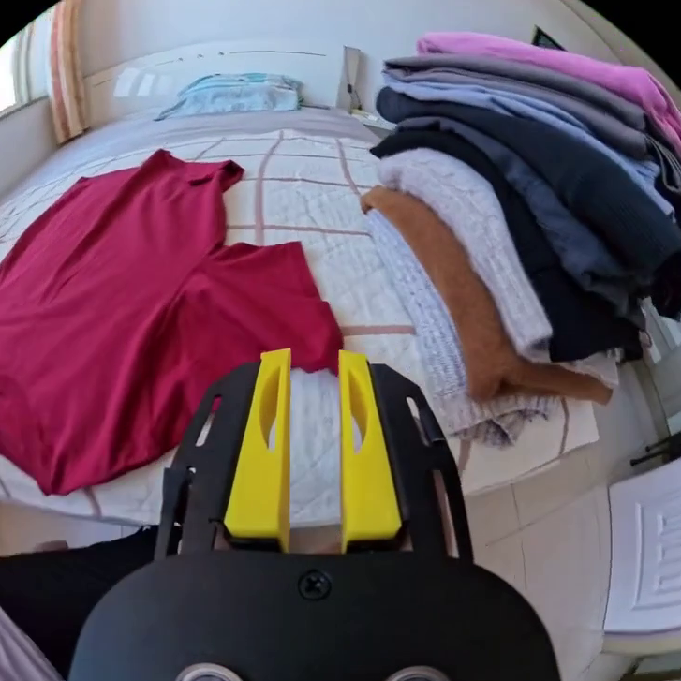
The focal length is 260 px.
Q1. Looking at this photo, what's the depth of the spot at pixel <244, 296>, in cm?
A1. Roughly 27.0 centimeters from the viewpoint.

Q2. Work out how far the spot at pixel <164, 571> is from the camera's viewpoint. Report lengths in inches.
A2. Estimated at 1.3 inches.

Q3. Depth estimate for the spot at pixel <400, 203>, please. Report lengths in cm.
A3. Maybe 31.2 centimeters.

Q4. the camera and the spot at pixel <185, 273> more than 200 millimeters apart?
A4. Yes.

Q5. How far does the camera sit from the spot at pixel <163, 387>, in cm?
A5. I'd say 20.1 centimeters.

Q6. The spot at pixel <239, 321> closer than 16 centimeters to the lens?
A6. No.

